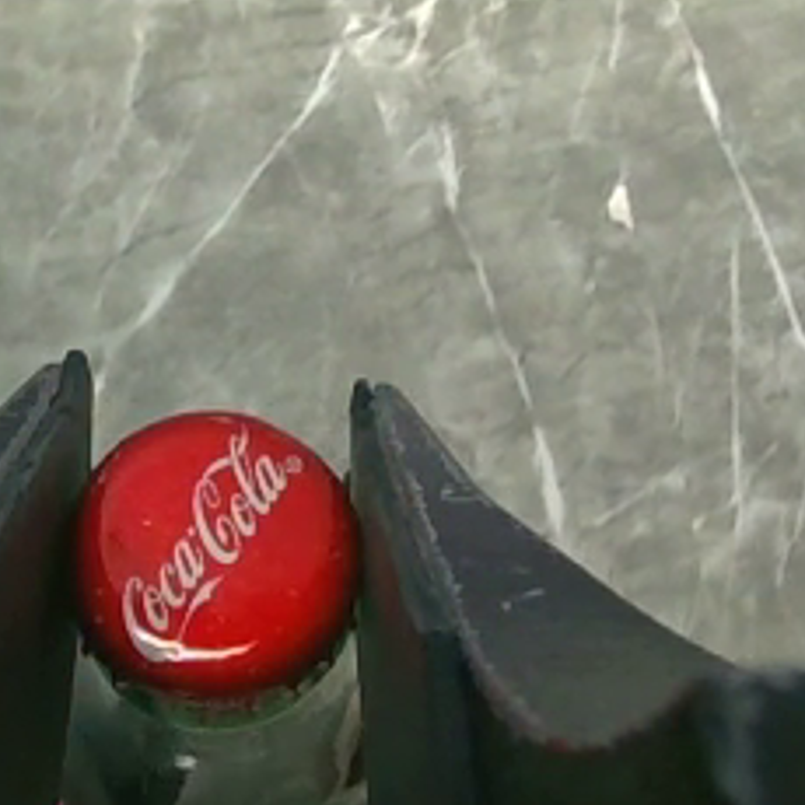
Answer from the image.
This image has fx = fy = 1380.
**What does the red cap measure across? No need to be exact. Tell me briefly.**
My estimate is 2 centimetres.

**Next, the distance between the cola bottle at column 190, row 635 and the red cap at column 222, row 530. No need to be exact. Tell me briefly.**
I'd say 1 centimetre.

